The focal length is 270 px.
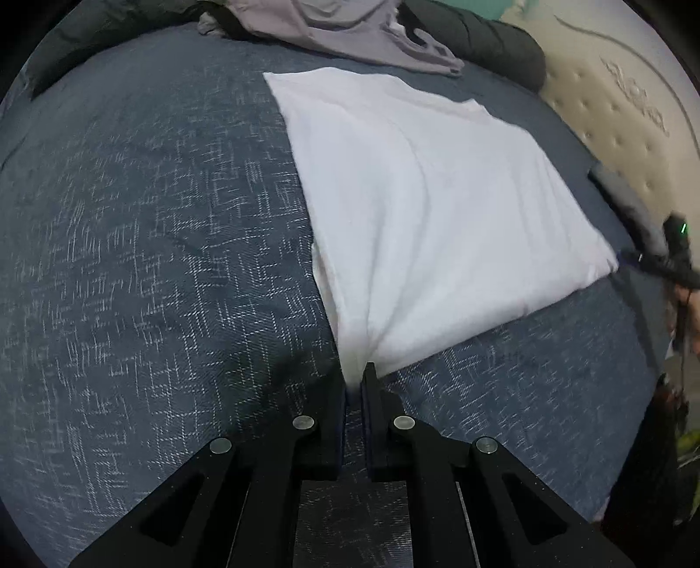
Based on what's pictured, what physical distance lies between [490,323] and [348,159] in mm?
131

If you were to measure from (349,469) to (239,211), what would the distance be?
127mm

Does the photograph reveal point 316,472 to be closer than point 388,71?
Yes

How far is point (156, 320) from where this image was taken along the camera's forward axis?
0.087 meters

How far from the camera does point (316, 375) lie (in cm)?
10.7

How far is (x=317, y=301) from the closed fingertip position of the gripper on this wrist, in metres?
0.038

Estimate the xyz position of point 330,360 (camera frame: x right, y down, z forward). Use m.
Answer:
(-0.009, 0.027, 0.111)

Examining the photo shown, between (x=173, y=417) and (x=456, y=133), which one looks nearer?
(x=173, y=417)

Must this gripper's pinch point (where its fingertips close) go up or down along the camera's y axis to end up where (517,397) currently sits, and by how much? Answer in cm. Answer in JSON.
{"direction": "down", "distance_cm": 2.5}

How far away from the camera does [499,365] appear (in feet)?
0.445

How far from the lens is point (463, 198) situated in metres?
0.175

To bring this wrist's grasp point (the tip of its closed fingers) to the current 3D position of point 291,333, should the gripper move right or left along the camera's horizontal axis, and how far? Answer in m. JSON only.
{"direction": "left", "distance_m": 0.025}

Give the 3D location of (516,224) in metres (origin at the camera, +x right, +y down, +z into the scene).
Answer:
(0.134, -0.059, 0.183)

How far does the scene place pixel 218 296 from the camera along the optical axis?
0.104 metres

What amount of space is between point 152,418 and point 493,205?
0.247m

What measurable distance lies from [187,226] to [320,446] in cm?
10.8

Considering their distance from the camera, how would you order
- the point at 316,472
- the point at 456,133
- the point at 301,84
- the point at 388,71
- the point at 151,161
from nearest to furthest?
the point at 316,472 < the point at 151,161 < the point at 301,84 < the point at 456,133 < the point at 388,71

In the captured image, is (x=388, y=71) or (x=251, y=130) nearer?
(x=251, y=130)

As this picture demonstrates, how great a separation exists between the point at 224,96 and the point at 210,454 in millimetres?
227

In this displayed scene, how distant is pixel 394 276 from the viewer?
0.133 metres

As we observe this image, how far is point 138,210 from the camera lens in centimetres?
9.7

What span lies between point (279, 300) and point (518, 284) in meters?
0.151

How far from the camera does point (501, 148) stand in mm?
235

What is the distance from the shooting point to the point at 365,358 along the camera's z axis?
114 millimetres

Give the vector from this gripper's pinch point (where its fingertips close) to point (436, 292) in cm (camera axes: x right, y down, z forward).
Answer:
(4.6, -3.7, 0.8)

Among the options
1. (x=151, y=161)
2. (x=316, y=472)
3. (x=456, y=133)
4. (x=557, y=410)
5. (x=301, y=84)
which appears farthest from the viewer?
(x=456, y=133)

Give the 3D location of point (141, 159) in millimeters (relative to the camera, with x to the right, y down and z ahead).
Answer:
(-125, -82, 107)
